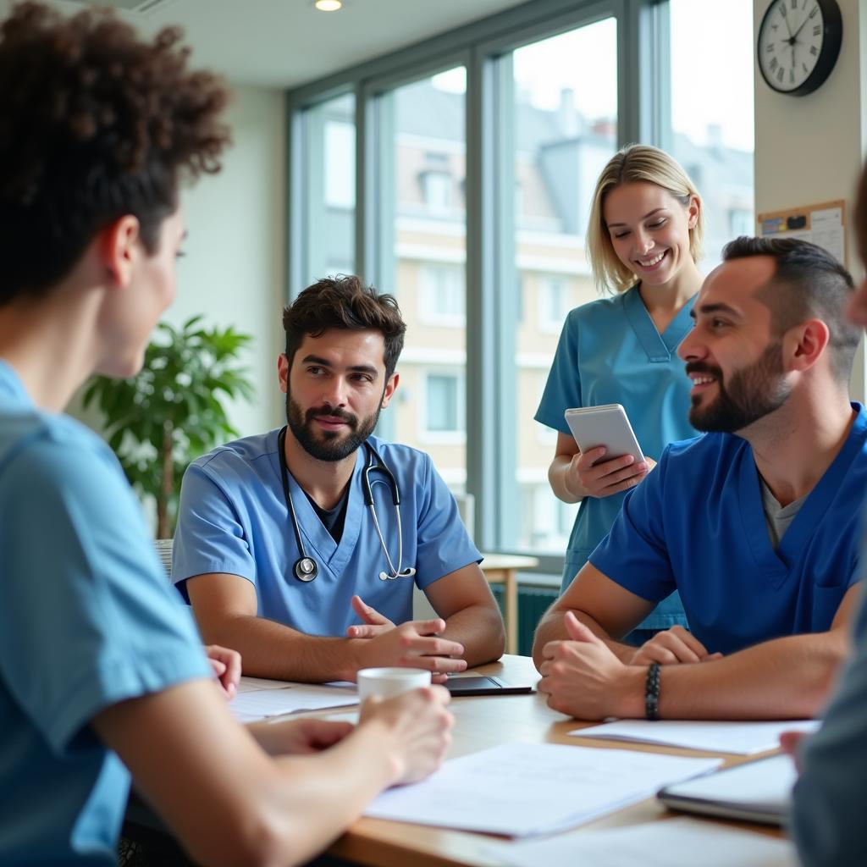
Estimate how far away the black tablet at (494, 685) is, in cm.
161.7
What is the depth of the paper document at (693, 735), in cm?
131.0
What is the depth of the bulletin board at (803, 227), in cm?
315.6
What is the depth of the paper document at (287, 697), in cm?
155.5
